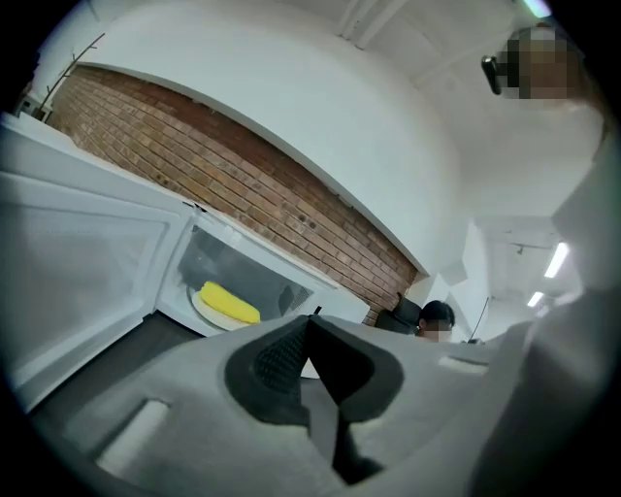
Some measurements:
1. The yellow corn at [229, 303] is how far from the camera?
Roughly 30cm.
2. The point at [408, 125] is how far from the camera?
Roughly 80cm.
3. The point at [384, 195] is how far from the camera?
Roughly 78cm.
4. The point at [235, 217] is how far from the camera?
Roughly 67cm.
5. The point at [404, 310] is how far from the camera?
Roughly 84cm.
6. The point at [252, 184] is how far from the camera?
Roughly 68cm.
